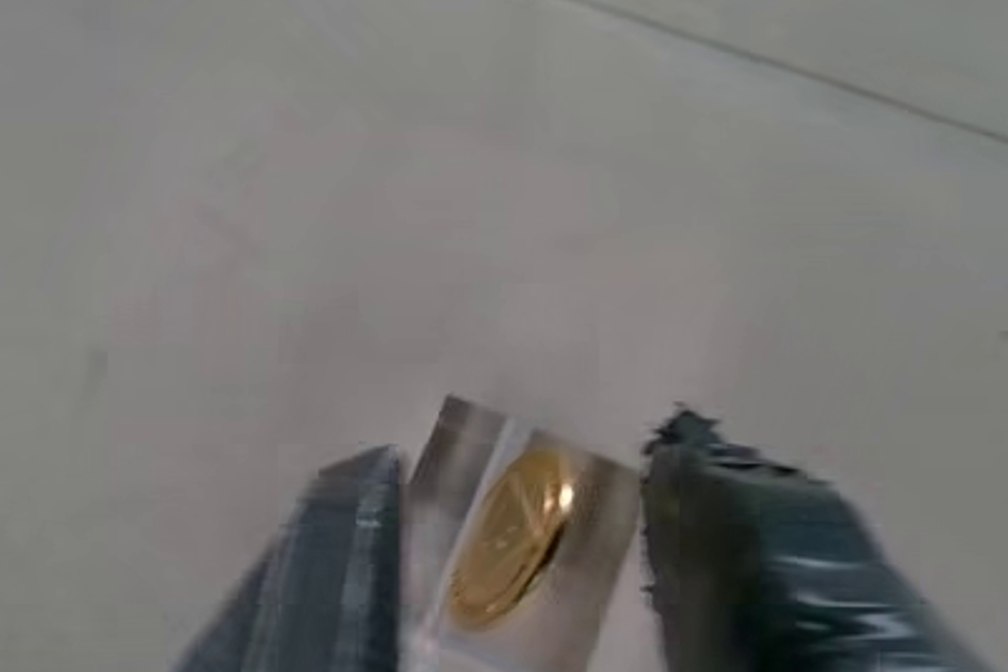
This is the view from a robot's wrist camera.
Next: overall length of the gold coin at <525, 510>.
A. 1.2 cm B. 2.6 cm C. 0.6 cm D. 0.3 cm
B. 2.6 cm
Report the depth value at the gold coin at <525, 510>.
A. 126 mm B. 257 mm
A. 126 mm
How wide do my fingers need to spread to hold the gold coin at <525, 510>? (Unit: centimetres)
1.0 cm
